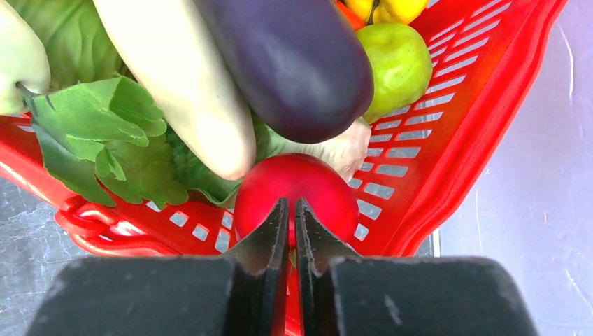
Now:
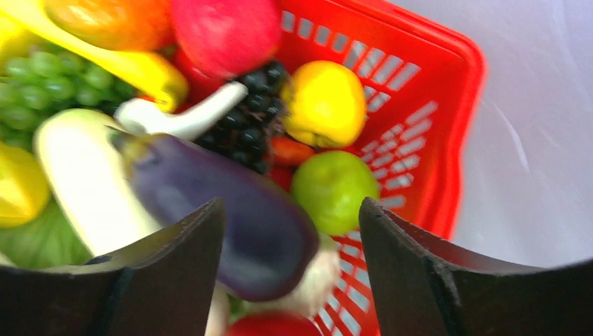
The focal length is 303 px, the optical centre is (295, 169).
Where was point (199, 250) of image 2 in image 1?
on the gripper
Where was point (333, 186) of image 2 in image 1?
[390, 52]
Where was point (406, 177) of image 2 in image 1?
[469, 58]
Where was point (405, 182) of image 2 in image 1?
[467, 62]
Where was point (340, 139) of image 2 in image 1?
[403, 11]
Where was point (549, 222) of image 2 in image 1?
[579, 152]
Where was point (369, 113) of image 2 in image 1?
[425, 9]
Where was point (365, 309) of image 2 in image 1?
[403, 174]
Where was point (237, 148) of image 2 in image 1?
out of view
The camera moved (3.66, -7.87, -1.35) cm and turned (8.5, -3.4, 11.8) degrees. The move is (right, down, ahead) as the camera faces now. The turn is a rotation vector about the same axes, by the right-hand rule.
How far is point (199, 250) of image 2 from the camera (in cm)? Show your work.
In image 1: it moves with the camera, so can't triangulate
Depth by eye: about 10.8 cm
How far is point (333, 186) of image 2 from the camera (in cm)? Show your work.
In image 1: (390, 52)
Lens distortion: small
Without the rotation = (390, 52) rotated by (-8.5, 3.4, -11.8) degrees = (384, 81)
Disparity in y = 81 - 186 = -105 px
Pixels from centre = 81 - 169 = -88 px
Depth = (focal length * move down - pixels from centre * move ahead) / disparity = (303 * (-7.87) - (-88) * (-1.35)) / (-105) = (-2384.61 - 118.8) / (-105) = -2503.41 / (-105) = 23.8 cm
